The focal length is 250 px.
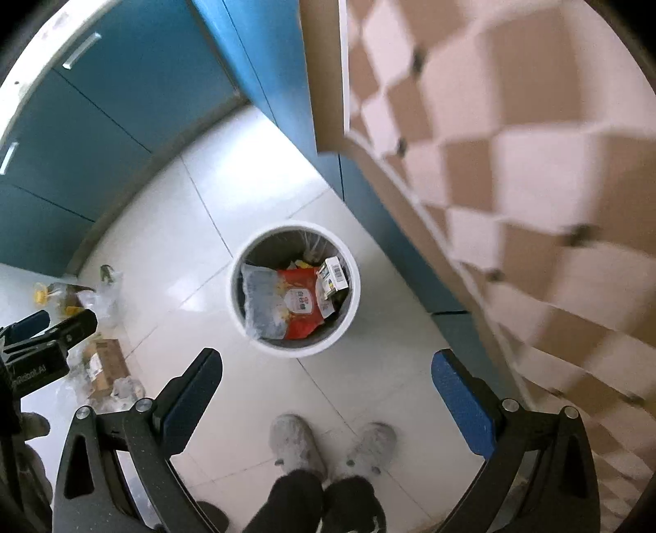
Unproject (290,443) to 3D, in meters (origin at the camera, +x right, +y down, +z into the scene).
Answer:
(-0.096, 0.434, 0.563)

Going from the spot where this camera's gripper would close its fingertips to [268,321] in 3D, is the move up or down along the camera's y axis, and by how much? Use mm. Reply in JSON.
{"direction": "down", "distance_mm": 43}

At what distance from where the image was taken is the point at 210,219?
74.2 cm

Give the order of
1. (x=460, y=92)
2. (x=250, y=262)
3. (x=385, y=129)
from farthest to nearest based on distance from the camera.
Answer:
(x=250, y=262)
(x=385, y=129)
(x=460, y=92)

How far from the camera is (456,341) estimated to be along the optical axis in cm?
43.9

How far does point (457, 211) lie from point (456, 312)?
0.26m

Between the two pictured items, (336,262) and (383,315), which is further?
(383,315)

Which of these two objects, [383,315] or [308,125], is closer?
[308,125]

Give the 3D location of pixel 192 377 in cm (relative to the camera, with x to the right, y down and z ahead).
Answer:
(-5.2, 3.9, 8.3)

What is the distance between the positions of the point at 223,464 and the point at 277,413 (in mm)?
317

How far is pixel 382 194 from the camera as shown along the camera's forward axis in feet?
0.79

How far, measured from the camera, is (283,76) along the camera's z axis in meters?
0.31

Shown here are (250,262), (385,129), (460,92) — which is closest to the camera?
(460,92)

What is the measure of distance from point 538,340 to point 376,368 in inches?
20.70

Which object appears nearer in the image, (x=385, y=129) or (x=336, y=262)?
(x=385, y=129)

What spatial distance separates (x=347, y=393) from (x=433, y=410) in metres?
0.24

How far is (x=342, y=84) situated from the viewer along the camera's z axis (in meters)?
0.16

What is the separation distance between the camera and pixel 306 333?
49.6 cm

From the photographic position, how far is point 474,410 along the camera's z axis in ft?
0.22

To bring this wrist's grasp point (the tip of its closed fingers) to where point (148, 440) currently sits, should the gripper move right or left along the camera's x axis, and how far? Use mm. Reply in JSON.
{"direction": "left", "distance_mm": 53}

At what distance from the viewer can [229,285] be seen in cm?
44.4

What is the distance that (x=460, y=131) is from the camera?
9.6cm

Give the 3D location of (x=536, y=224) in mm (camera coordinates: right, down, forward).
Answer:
(95, -25, 83)

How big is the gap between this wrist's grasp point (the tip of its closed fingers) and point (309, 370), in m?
0.54

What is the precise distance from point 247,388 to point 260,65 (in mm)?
798

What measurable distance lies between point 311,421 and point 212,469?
17.38 inches

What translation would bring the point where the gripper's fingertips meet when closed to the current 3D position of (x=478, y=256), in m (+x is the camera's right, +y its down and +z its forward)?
(0.097, -0.051, 0.014)
